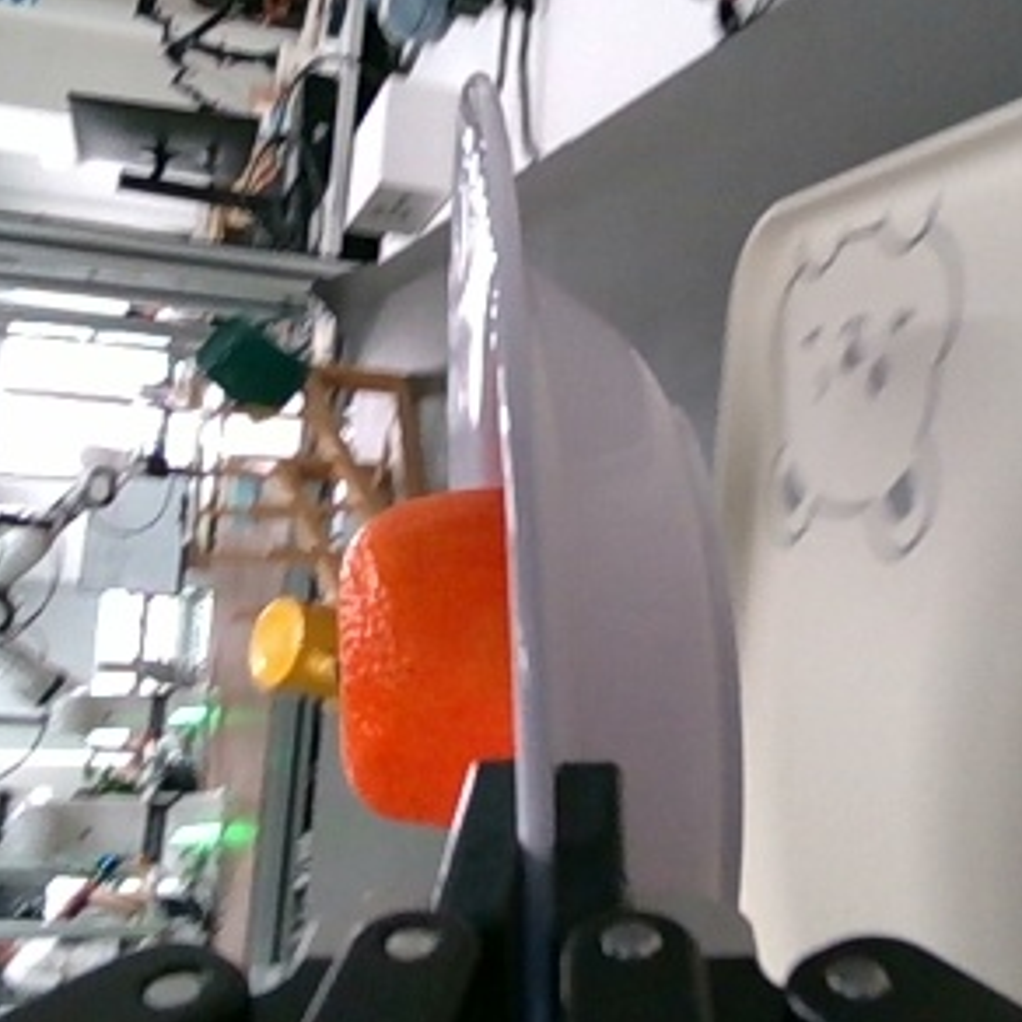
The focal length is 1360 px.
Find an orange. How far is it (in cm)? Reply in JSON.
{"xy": [428, 561], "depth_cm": 20.8}
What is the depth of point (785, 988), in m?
0.113
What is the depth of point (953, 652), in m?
0.337
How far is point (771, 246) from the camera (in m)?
0.468
